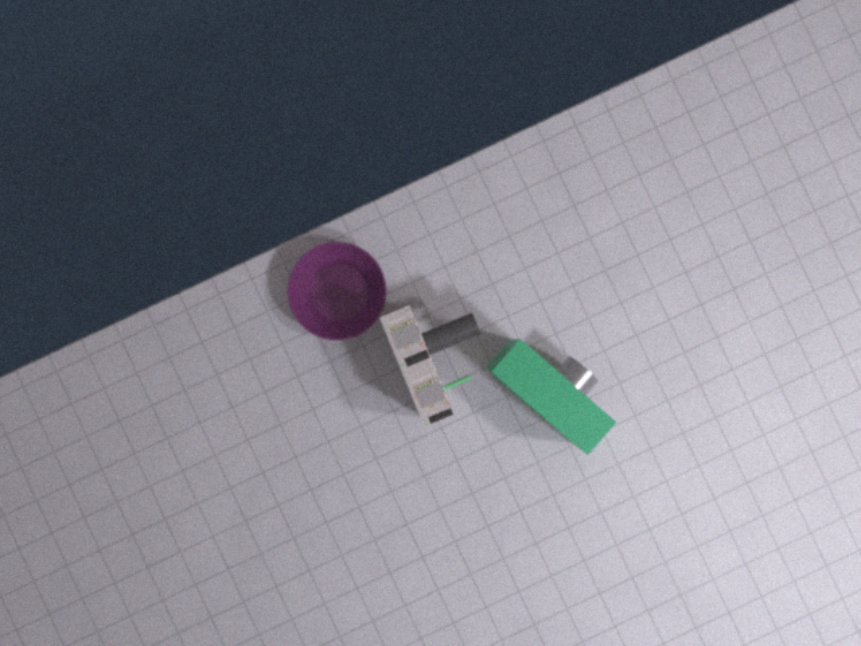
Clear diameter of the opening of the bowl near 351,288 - 9.4 cm
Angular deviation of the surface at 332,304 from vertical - 90 degrees
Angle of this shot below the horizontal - 89 degrees
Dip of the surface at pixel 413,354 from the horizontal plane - 0 degrees
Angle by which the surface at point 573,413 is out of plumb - 90 degrees
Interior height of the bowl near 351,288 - 2.5 cm
